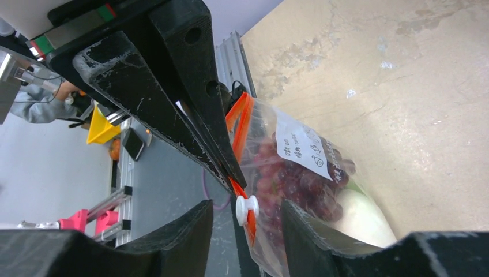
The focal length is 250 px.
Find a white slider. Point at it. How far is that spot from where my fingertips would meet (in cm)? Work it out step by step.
Where the fingertips would meet: pixel (244, 203), depth ≈ 14.6 cm
White slider: pixel (247, 205), depth ≈ 16.4 cm
Forward = object depth - fingertip depth = 16.4 - 14.6 = 1.8 cm
Right of the fingertips ≈ 0.1 cm
Down from the fingertips ≈ 0.6 cm
Distance = √(forward² + right² + down²) = √(1.8² + 0.1² + 0.6²) = 1.9 cm
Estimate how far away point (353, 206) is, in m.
0.242
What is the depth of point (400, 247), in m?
0.036
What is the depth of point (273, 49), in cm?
59.5
